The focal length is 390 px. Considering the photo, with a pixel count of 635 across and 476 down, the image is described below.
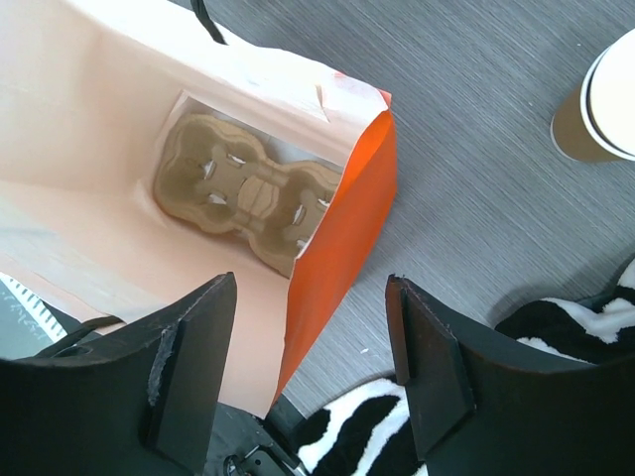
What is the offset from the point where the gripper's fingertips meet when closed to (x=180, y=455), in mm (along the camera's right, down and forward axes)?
(-30, 34, -58)

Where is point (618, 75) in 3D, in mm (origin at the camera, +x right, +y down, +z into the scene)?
(195, -105, 250)

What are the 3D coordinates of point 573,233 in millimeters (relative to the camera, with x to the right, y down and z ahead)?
(233, -4, 352)

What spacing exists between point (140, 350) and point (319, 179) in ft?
0.991

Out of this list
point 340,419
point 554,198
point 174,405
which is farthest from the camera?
point 340,419

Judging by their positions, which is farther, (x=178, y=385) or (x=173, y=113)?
(x=173, y=113)

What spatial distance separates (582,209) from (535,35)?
0.543 feet

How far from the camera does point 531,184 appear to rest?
0.357 metres

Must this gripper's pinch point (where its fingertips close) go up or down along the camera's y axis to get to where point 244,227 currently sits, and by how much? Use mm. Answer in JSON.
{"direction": "up", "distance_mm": 28}

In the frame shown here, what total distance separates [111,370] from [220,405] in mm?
395

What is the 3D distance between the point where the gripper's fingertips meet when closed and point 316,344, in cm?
26.6

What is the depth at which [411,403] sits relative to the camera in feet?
0.394

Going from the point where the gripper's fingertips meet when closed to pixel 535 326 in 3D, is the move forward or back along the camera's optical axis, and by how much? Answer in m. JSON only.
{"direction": "forward", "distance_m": 0.162}

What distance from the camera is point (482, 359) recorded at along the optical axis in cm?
6.9

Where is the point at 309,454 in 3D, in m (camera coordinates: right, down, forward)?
(-0.010, 0.222, 0.394)

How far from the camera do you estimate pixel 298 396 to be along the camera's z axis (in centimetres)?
40.3

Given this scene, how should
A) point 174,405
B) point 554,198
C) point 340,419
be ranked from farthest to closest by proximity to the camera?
point 340,419 → point 554,198 → point 174,405

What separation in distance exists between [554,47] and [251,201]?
31.4cm

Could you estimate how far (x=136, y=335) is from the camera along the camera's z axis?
3.35 inches

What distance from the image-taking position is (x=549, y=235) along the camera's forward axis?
0.356 meters

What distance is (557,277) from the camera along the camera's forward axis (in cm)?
35.6

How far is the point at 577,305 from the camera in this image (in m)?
0.321

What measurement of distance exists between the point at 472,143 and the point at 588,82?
112 millimetres

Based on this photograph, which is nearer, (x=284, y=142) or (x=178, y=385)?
(x=178, y=385)

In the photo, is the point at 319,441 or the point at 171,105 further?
the point at 319,441

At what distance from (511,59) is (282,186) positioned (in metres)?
0.244

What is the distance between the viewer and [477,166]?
365mm
